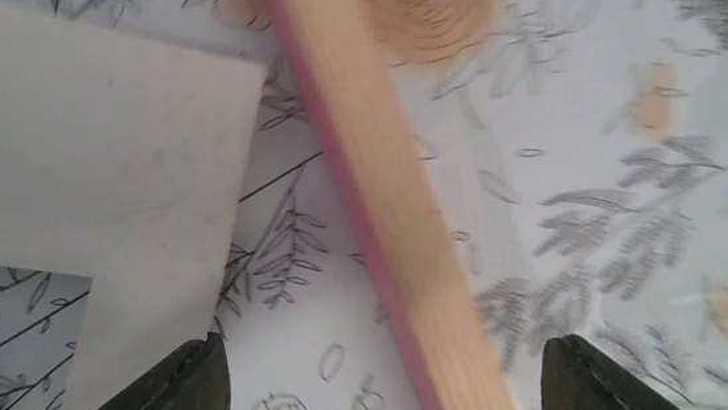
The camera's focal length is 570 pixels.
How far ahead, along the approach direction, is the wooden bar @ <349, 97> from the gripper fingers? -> 4.3 centimeters
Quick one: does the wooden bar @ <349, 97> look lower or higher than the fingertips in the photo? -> higher
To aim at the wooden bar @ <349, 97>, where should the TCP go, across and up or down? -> left: 0.8 centimeters and up: 3.3 centimeters
